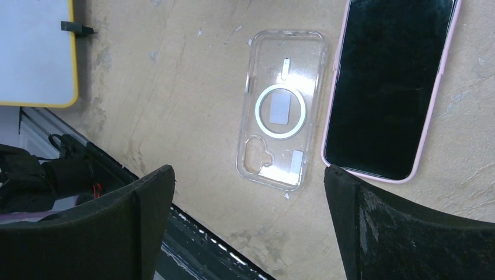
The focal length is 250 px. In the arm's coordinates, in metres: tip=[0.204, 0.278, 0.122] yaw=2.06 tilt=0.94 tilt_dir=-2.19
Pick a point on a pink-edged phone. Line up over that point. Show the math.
Pink-edged phone: pixel (387, 87)
Spot straight below the gripper: (311, 151)
Offset right in the picture ~ 0.064 m
Offset up in the picture ~ 0.055 m
Picture right, in the arm's axes = (cos(yaw), sin(yaw)) = (cos(2.06), sin(2.06)) = (-0.470, 0.883)
Picture up, in the arm's axes = (-sin(yaw), cos(yaw)) = (-0.883, -0.470)
Move = offset right * picture right + offset up * picture up = 0.064 * (-0.470, 0.883) + 0.055 * (-0.883, -0.470) = (-0.079, 0.031) m
Target = tip + move = (0.204, 0.278) + (-0.079, 0.031) = (0.125, 0.309) m
Distance to move = sqrt((-0.079)**2 + 0.031**2) = 0.085 m
Lined up before moving (within 0.02 m)? 0.085 >= 0.02, so no
